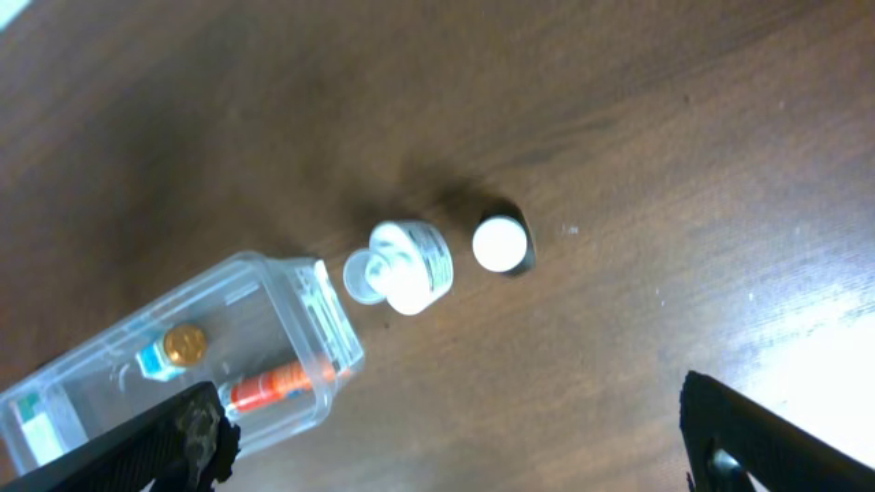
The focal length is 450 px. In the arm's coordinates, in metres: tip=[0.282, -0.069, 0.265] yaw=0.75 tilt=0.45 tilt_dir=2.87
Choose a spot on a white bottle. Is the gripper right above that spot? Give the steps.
White bottle: pixel (397, 272)
Where the gripper would land: (518, 271)
Gap right in the picture ≈ -0.065 m
Gap up in the picture ≈ 0.009 m
Picture right, in the arm's axes = (cos(yaw), sin(yaw)) = (cos(0.75), sin(0.75)) = (0.732, 0.682)
Picture up, in the arm's axes = (-sin(yaw), cos(yaw)) = (-0.682, 0.732)
Move = gap right × picture right + gap up × picture up = -0.065 × (0.732, 0.682) + 0.009 × (-0.682, 0.732) = (-0.054, -0.038) m
New position = tip + move = (0.282, -0.069) + (-0.054, -0.038) = (0.228, -0.107) m
Distance to move = √((-0.054)² + (-0.038)²) = 0.066 m
Lined up (within 0.02 m)? 0.066 ≥ 0.02, so no
